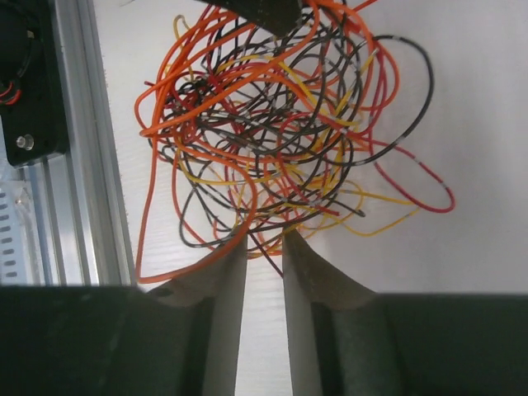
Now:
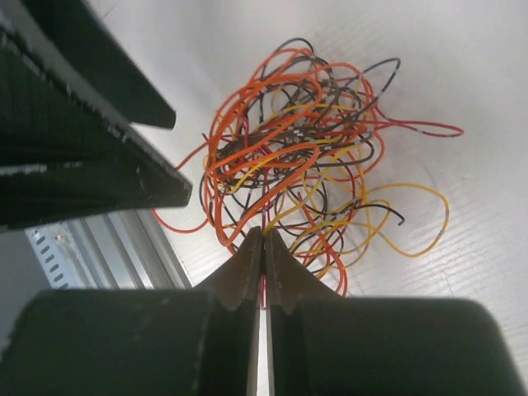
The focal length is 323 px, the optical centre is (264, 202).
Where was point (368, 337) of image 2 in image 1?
on the gripper
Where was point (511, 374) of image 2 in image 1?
on the gripper
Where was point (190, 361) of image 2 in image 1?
on the gripper
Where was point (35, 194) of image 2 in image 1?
moved
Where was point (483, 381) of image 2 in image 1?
on the gripper
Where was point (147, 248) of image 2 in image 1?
[106, 249]
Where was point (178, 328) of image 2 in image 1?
on the gripper
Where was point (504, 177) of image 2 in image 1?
hidden
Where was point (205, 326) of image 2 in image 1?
on the gripper
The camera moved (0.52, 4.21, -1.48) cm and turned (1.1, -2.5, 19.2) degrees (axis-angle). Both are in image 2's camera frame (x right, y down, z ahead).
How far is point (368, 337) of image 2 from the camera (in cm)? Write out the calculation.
Match in image 1: it moves with the camera, so can't triangulate
Depth: about 3.1 cm
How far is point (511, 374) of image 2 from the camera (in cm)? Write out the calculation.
Match in image 1: it moves with the camera, so can't triangulate
Depth: about 2.9 cm
